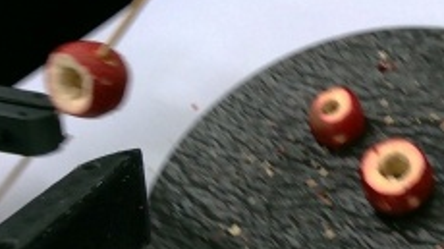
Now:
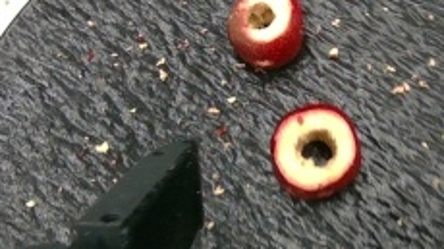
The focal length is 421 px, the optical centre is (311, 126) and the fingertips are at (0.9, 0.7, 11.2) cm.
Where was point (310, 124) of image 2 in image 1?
[383, 151]
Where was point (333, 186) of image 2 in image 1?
[416, 188]
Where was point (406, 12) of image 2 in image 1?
[433, 80]
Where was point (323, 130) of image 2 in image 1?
[394, 152]
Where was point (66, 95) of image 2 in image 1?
[205, 201]
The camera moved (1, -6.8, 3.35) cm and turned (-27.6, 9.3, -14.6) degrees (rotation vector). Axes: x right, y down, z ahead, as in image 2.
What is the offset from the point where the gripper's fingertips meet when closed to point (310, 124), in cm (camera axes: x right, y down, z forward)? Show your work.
Same point in image 1: (383, 151)
Lens distortion: small
Without the rotation = (383, 151) rotated by (27.6, -9.3, 14.6) degrees = (335, -50)
Parallax in y = -50 - 124 = -174 px
Pixels from centre = -50 - 126 = -176 px
Depth = (focal length · move down - pixels from centre · move ahead) / parallax = (421 · (-6.8) - (-176) · 3.35) / (-174) = (-2862.8 - (-589.6)) / (-174) = -2273.2 / (-174) = 13.1 cm
Right of the camera = (x - centre x) · depth / focal length = (310 - 311) · 13.1 / 421 = 0.0 cm
Down from the camera = (y - centre y) · depth / focal length = (124 - 126) · 13.1 / 421 = -0.1 cm
From the fingertips = (right, down, depth) - fingertips = (0.0, -0.1, 13.1) - (0.9, 0.7, 11.2) = (-0.9, -0.8, 1.9) cm
Would closing now pinch that exact spot? no
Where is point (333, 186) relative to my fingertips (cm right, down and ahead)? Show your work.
Same point in image 1: (416, 188)
Lens distortion: small
Without the rotation = (416, 188) rotated by (27.6, -9.3, 14.6) degrees = (355, -1)
Parallax in y = -1 - 186 = -187 px
Pixels from centre = -1 - 126 = -127 px
Depth = (focal length · move down - pixels from centre · move ahead) / parallax = (421 · (-6.8) - (-127) · 3.35) / (-187) = (-2862.8 - (-425.45)) / (-187) = -2437.35 / (-187) = 13.0 cm
Right of the camera = (x - centre x) · depth / focal length = (333 - 311) · 13.0 / 421 = 0.7 cm
Down from the camera = (y - centre y) · depth / focal length = (186 - 126) · 13.0 / 421 = 1.9 cm
From the fingertips = (right, down, depth) - fingertips = (0.7, 1.9, 13.0) - (0.9, 0.7, 11.2) = (-0.2, 1.2, 1.8) cm
Would closing now pinch that exact spot? maybe
